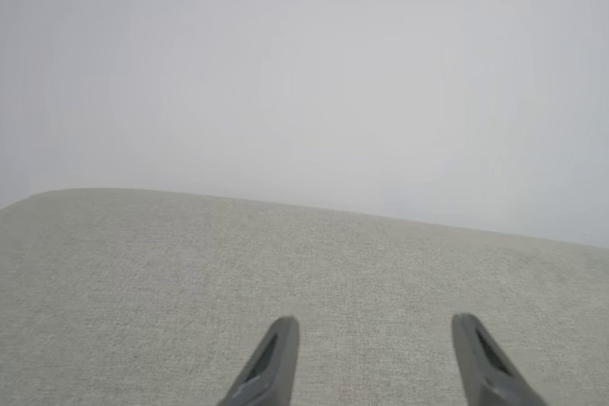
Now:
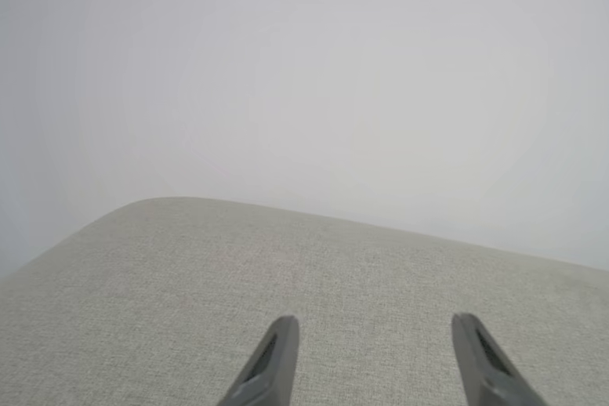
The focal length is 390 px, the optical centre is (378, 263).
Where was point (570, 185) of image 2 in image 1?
[521, 152]
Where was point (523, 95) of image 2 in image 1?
[467, 54]
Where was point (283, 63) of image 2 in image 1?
[191, 25]
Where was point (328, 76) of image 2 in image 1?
[246, 38]
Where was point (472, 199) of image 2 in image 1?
[419, 172]
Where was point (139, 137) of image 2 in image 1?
[30, 121]
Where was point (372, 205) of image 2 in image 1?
[312, 185]
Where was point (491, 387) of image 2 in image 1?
on the gripper
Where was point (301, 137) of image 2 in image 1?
[222, 111]
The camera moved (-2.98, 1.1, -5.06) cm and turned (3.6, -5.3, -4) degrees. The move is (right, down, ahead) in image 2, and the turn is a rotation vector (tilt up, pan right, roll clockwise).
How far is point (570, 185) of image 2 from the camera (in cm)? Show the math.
Match in image 1: (521, 152)
Lens distortion: small
Corrected for the turn = (521, 152) rotated by (-3.6, 5.3, 4) degrees = (568, 186)
Shift in x = 568 - 570 = -2 px, too small to triangulate
Estimated depth: about 67.9 cm
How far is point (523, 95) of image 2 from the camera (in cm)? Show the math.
Match in image 1: (467, 54)
Lens distortion: small
Corrected for the turn = (467, 54) rotated by (-3.6, 5.3, 4) degrees = (516, 87)
Shift in y = 87 - 95 = -8 px, too small to triangulate
Estimated depth: about 60.3 cm
